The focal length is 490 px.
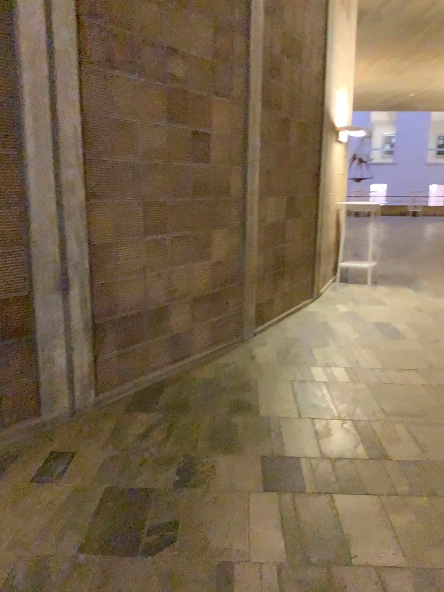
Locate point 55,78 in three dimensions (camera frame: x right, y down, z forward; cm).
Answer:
(-90, -114, 267)

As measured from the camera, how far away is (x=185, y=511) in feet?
7.22

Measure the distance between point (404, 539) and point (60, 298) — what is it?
214cm

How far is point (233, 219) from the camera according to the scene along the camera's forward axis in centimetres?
423

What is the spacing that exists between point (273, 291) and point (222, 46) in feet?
7.53

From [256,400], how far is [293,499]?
109 cm

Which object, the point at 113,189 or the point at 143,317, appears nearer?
the point at 113,189

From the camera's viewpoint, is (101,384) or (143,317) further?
(143,317)

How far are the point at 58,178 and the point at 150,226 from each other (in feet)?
2.60

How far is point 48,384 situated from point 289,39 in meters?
3.80

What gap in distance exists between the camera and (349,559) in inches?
75.1

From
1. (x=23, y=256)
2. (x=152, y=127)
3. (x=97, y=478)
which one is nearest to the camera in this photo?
(x=97, y=478)

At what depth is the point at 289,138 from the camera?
190 inches

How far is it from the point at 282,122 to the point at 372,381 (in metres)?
2.56

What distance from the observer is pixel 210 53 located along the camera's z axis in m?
3.71

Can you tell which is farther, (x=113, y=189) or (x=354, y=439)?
(x=113, y=189)

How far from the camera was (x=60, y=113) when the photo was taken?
8.91 feet

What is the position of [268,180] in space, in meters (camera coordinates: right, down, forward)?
(0.45, -1.03, 4.66)

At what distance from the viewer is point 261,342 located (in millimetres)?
4496

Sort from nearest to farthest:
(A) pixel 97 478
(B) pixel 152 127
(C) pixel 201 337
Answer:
(A) pixel 97 478 < (B) pixel 152 127 < (C) pixel 201 337

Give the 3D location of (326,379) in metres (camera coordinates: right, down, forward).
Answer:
(0.79, 0.67, 3.70)

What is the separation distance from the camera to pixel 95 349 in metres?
3.16

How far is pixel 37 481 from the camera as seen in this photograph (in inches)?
94.9
